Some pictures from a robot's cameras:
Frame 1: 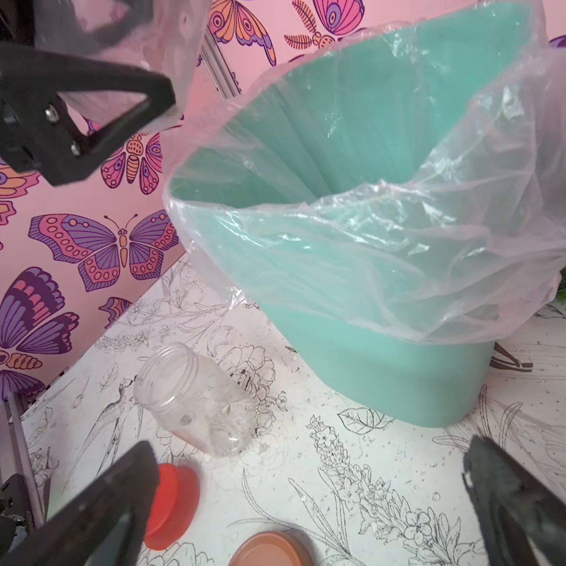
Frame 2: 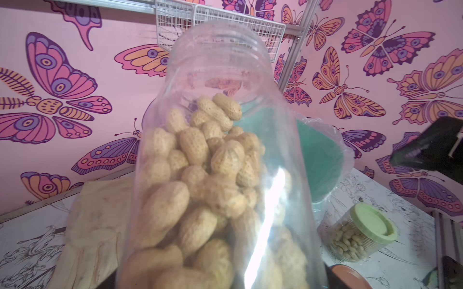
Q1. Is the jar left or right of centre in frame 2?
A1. right

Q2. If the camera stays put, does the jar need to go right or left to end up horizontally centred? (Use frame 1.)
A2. right

